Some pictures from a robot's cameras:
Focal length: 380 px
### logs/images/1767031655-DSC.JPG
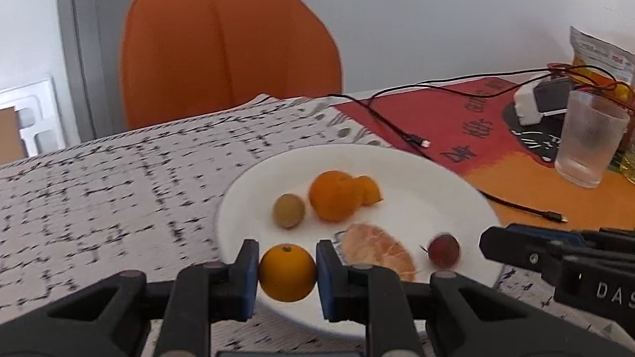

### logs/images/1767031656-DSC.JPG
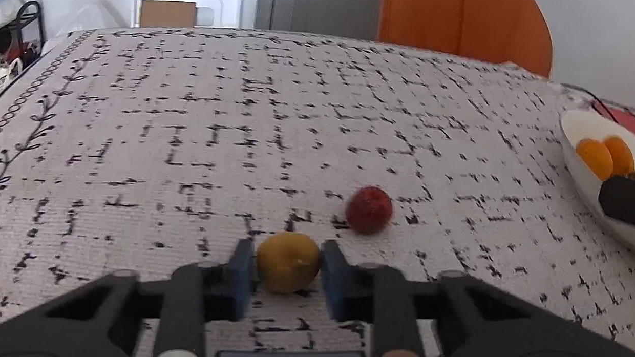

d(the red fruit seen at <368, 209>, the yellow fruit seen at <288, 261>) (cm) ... 7
